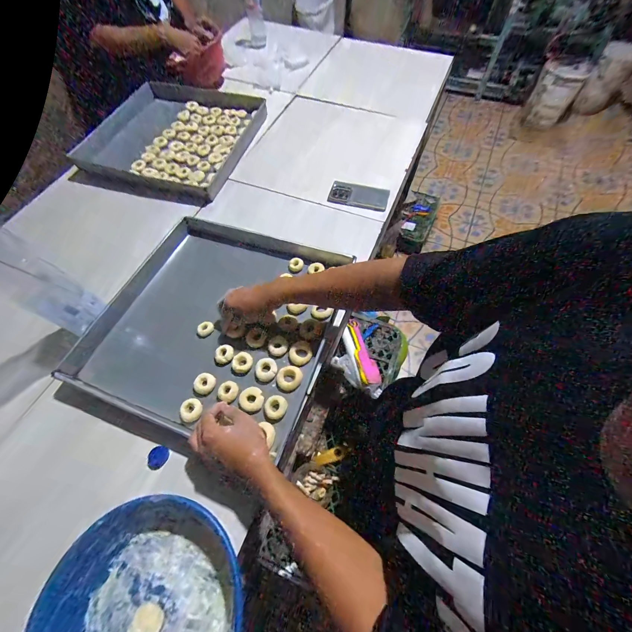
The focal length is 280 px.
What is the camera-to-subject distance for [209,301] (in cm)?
76.6

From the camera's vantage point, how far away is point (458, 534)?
0.226 m

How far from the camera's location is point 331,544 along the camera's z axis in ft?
1.157

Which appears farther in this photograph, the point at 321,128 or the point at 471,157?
the point at 471,157

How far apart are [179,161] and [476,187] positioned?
89.10 inches

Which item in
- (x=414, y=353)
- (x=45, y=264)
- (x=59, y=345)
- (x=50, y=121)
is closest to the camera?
(x=59, y=345)

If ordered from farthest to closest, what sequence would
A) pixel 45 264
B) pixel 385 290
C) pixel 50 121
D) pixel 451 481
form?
pixel 50 121 > pixel 45 264 > pixel 385 290 > pixel 451 481

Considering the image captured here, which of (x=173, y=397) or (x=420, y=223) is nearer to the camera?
(x=173, y=397)

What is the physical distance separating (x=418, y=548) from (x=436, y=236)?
196.4 cm

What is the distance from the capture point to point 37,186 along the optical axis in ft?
3.259

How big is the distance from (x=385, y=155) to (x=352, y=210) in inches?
28.70

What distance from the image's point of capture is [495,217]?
2061 millimetres

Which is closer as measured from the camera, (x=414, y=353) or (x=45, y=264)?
(x=45, y=264)

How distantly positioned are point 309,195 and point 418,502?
154.4 cm

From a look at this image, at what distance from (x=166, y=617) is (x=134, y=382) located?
0.444m

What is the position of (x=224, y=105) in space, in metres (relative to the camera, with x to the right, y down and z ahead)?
(-0.333, -0.765, 1.025)

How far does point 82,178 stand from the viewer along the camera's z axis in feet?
2.738

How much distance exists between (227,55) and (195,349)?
1.155 meters

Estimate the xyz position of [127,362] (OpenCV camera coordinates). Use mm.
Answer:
(-456, 112, 681)

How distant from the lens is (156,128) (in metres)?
0.982

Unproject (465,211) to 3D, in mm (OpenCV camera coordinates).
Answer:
(1128, -785, 2124)

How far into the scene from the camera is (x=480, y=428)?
9.59 inches

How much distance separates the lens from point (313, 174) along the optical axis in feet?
4.830
